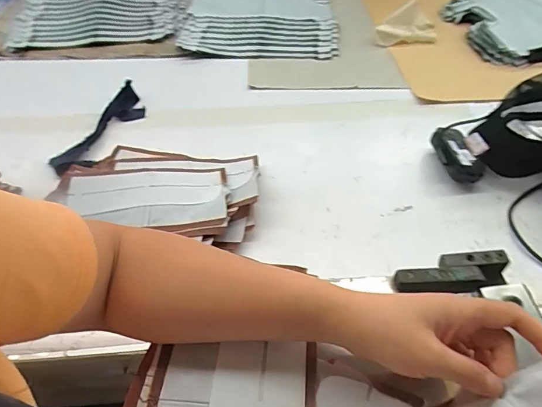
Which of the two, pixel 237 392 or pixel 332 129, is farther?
pixel 332 129

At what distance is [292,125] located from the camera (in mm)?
721

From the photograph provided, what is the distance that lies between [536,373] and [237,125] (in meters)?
0.580

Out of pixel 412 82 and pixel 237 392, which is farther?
pixel 412 82

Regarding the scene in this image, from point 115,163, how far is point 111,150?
35 mm

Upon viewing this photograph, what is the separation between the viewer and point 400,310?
0.886 ft

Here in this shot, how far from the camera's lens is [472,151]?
62.3 cm

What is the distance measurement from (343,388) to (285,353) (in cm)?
5.2

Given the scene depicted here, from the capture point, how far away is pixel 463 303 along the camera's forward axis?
0.887 ft

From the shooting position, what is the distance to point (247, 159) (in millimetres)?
643

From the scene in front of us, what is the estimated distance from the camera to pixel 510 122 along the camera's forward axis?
0.587 m

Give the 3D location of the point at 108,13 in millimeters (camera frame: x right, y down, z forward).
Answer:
(-393, -461, 966)

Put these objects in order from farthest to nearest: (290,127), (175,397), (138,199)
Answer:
1. (290,127)
2. (138,199)
3. (175,397)

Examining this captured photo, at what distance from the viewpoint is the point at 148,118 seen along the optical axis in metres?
0.745

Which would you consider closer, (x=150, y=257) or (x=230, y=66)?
(x=150, y=257)

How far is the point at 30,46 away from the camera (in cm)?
87.0

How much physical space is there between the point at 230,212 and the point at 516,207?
419 millimetres

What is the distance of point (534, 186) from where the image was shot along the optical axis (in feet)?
2.006

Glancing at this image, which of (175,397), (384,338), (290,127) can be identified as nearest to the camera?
(384,338)

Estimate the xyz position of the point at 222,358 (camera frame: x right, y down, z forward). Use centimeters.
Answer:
(-3.9, 12.5, 32.2)

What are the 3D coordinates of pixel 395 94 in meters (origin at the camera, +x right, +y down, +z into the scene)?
(0.250, -0.219, 0.802)

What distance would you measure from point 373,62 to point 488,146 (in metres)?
0.381

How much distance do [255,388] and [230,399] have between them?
0.80 inches
